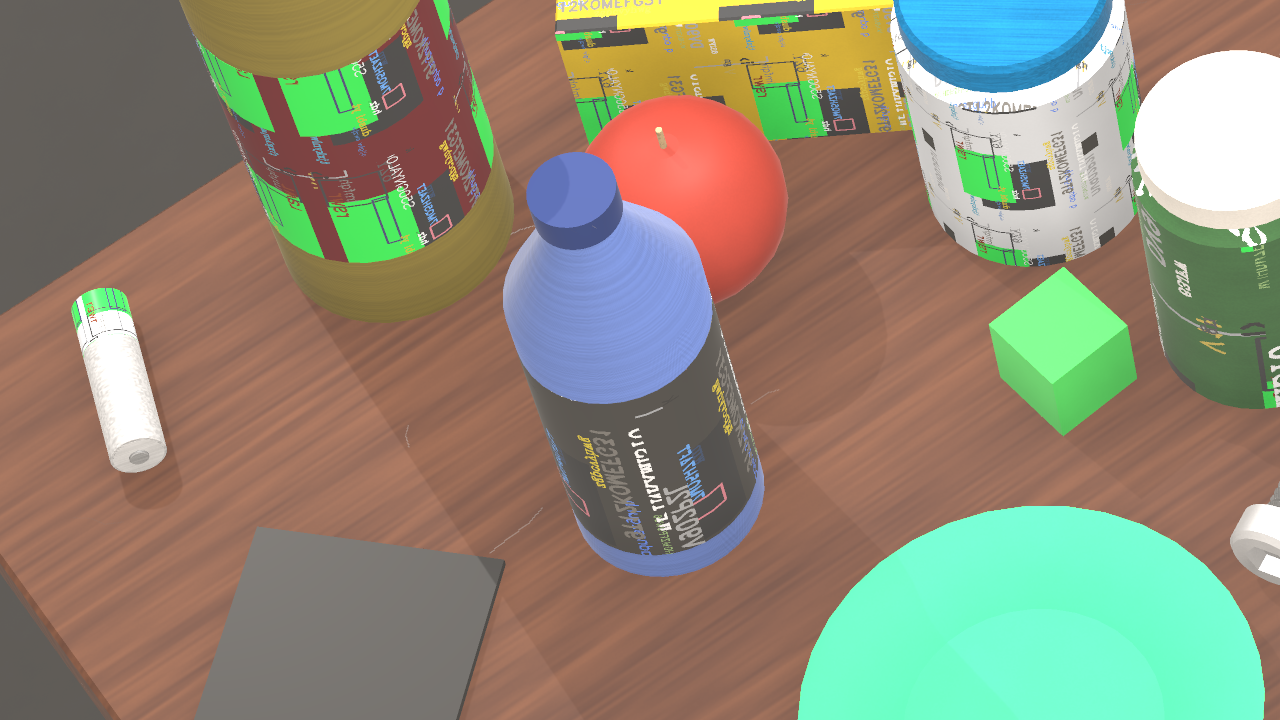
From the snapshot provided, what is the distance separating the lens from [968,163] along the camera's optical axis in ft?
6.520

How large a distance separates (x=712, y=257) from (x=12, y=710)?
35.87 inches

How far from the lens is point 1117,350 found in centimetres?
198.5

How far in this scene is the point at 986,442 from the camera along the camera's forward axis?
2.004 meters

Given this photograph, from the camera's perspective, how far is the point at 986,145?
1.973 metres

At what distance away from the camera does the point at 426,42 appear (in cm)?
197.1

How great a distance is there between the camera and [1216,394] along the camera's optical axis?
6.511ft

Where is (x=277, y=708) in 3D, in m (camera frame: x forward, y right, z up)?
(1.991, -0.127, -0.122)

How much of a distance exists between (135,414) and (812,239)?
0.253m

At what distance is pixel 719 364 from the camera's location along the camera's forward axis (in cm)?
192.8

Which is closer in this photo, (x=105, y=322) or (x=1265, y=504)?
(x=1265, y=504)

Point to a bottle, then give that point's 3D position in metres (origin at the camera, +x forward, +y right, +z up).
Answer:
[630,375], at (1.889, -0.003, -0.005)

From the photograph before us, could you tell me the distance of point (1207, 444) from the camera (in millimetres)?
1988

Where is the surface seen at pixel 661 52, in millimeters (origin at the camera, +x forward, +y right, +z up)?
(2045, 8, 111)

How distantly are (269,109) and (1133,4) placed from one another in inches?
13.33

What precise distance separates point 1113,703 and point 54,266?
0.816 metres
